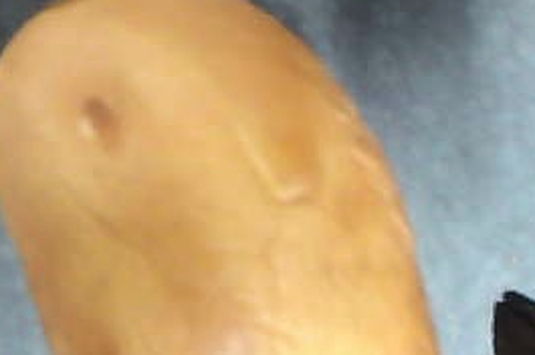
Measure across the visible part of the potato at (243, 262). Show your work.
Real size ≈ 5.4 cm
Endpoints: (49, 345), (400, 197)
Size in pixels = √((400 - 49)² + (345 - 197)²) = 381 px
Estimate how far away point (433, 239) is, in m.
0.184
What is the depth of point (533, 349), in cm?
11.9
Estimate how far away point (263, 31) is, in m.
0.132
